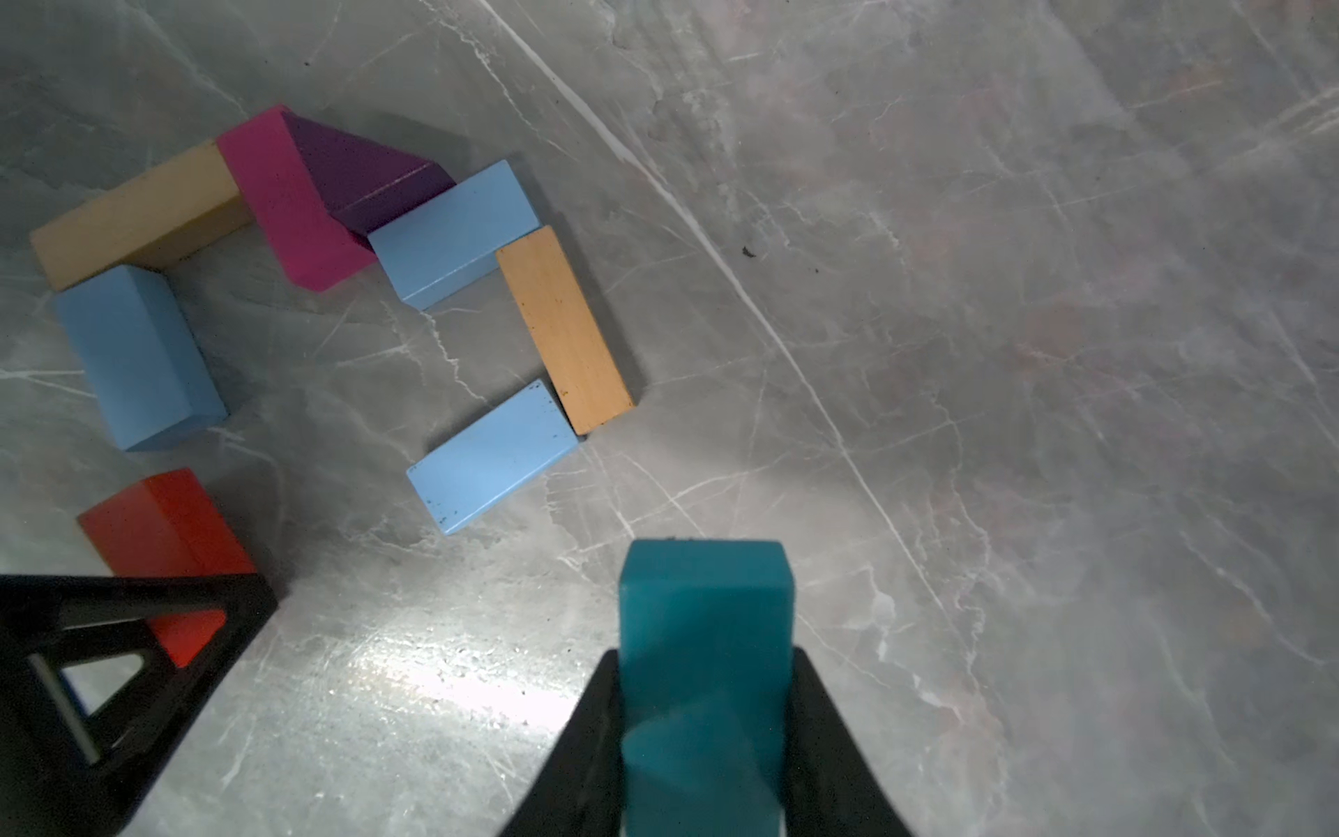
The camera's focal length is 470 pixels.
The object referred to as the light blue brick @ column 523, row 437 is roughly 6 centimetres long.
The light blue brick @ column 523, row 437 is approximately 3 centimetres in width.
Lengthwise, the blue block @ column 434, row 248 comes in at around 6 centimetres.
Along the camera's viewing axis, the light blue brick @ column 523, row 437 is 18 centimetres out.
